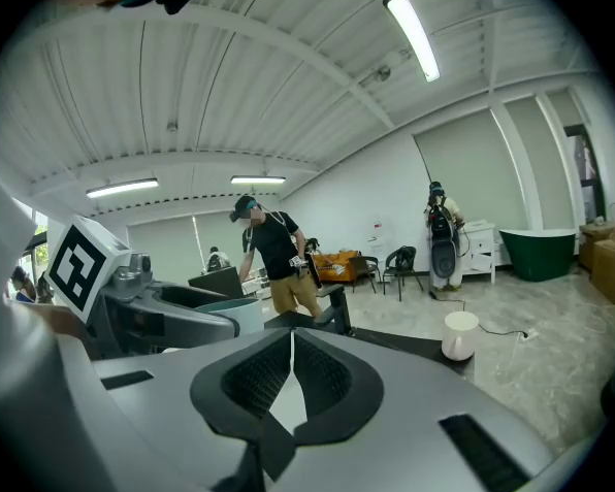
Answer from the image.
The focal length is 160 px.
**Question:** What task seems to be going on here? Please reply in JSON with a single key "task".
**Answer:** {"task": "people using hand-held or wearable equipment in a large room, possibly to record manipulation demonstrations"}

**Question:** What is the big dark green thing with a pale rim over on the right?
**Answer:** It looks like a freestanding bathtub.

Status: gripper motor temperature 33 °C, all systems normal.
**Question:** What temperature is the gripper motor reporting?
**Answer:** The gripper motor is reporting 33 °C.

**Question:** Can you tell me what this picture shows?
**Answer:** A fisheye view from a gripper shows a bright white room with a ribbed ceiling, where a man in a black shirt and tan shorts stands near the middle and another person wearing a backpack stands near the far wall.

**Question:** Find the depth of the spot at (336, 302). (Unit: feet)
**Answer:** 1.7 ft from the camera.

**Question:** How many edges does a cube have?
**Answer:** A cube has 12 edges.

